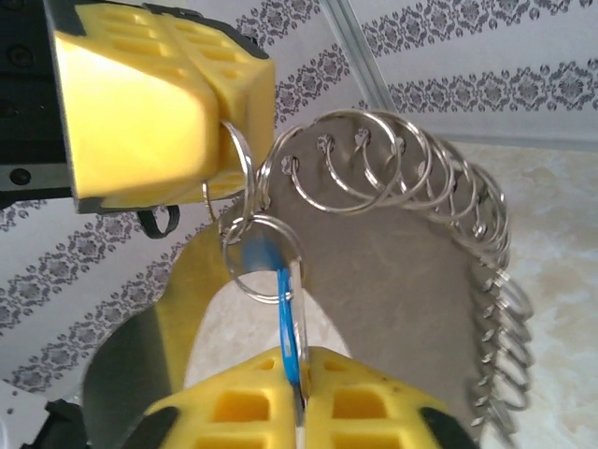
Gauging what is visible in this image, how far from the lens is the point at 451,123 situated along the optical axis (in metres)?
0.716

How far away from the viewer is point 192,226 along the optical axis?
74.0 cm

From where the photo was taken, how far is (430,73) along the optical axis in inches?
26.67

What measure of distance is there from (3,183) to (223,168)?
3.86 inches

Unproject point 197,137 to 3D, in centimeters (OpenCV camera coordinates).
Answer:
(-1.9, -1.7, 7.0)

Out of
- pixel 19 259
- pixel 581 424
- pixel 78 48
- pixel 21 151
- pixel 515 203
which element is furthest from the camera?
pixel 19 259

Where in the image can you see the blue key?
[288, 324]

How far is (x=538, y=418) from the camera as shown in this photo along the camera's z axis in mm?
290

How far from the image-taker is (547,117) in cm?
54.6

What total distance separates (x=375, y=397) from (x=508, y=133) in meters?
0.678

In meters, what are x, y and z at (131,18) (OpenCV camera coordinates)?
(-0.045, -0.056, 0.098)

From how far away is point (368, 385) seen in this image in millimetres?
71

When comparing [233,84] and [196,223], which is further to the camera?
[196,223]

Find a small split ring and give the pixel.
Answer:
(262, 257)

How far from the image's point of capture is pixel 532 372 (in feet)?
1.042

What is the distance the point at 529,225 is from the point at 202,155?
47.5 cm

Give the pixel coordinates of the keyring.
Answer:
(301,260)

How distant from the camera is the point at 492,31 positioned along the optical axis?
1.735ft

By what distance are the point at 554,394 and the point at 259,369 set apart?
0.326m

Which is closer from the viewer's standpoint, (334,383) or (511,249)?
(334,383)
